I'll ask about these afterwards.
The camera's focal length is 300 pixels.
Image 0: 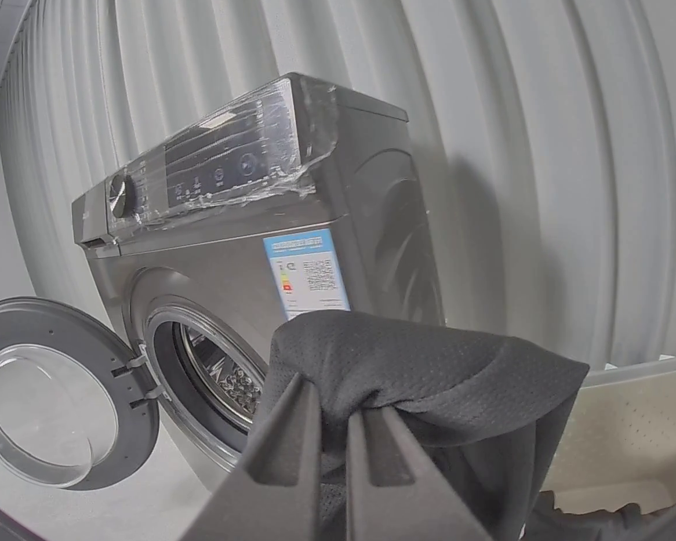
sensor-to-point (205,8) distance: 0.73 m.
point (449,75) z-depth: 0.59 m.
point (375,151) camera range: 0.34 m.
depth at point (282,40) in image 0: 0.69 m.
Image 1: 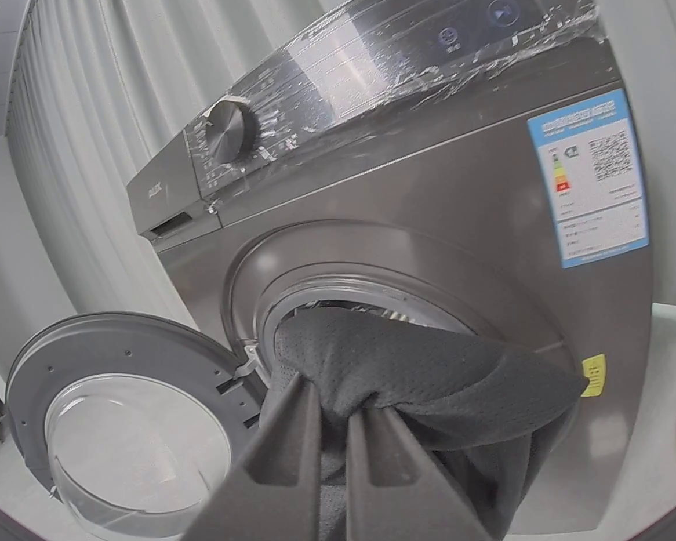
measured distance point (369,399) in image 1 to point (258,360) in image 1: 0.42 m.
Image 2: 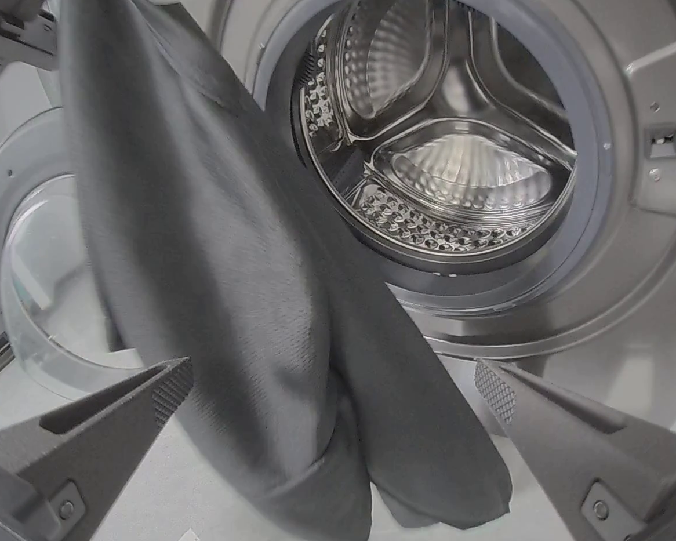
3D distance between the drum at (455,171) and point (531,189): 0.14 m.
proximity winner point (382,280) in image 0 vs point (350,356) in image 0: Point (350,356) in image 0.
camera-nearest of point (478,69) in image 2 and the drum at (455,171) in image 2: Point (478,69) in image 2.
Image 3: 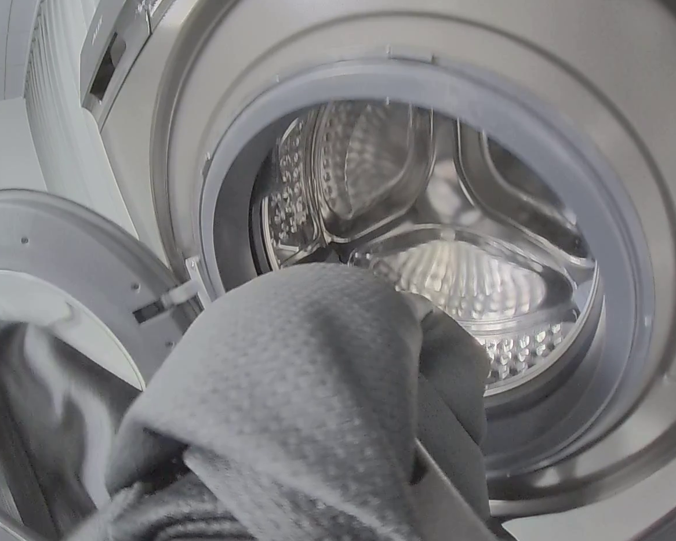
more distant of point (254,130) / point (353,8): Point (254,130).
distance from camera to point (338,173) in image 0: 0.24 m.
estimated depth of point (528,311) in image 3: 0.43 m.
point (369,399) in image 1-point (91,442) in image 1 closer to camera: Point (369,399) in image 1.
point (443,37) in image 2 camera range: 0.35 m.
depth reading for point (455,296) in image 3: 0.49 m.
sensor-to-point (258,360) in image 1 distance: 0.47 m.
